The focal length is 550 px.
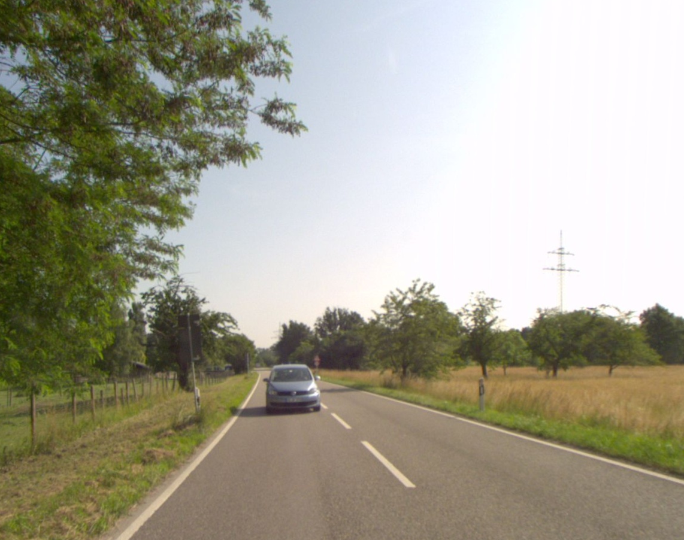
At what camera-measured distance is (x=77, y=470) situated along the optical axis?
9.09 meters

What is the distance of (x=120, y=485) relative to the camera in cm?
657

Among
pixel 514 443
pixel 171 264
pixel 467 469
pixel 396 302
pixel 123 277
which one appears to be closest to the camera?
pixel 467 469

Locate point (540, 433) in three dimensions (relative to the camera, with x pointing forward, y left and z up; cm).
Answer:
(1041, -378, -315)

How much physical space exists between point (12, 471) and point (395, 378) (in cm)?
2291

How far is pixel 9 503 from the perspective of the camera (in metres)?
7.02

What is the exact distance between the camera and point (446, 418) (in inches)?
563

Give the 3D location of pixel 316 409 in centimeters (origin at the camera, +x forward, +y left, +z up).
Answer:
(1804, 90, -473)

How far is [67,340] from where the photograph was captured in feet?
34.5

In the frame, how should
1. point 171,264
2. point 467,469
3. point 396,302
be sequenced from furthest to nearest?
point 396,302, point 171,264, point 467,469

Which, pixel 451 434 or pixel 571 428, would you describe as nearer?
pixel 571 428

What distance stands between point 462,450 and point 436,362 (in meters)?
22.4

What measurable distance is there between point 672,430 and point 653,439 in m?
0.36

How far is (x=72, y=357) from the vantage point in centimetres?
1020

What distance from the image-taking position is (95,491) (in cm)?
654

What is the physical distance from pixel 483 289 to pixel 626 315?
18.9 m

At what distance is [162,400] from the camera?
25444 mm

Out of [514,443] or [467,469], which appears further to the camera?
[514,443]

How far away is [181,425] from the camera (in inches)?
504

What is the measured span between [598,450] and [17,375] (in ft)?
30.1

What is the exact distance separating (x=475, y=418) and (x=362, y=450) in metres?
5.06

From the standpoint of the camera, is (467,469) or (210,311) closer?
(467,469)

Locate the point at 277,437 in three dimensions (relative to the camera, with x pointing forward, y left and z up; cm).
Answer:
(1191, 150, -379)
